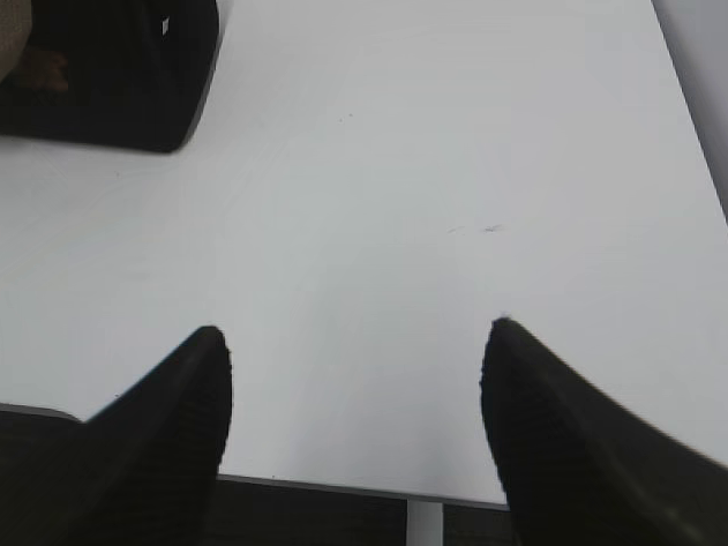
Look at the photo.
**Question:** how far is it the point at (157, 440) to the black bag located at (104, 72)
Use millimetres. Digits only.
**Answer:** 359

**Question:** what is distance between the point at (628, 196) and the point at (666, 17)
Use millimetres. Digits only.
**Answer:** 254

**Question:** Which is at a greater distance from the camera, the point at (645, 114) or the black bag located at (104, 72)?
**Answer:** point at (645, 114)

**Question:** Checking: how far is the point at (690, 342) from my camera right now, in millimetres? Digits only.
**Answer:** 373

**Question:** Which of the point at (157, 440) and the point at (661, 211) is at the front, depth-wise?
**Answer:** point at (157, 440)

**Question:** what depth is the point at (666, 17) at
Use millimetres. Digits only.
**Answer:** 557

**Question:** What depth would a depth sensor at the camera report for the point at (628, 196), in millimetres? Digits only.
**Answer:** 430

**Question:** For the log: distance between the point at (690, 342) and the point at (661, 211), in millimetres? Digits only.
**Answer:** 105

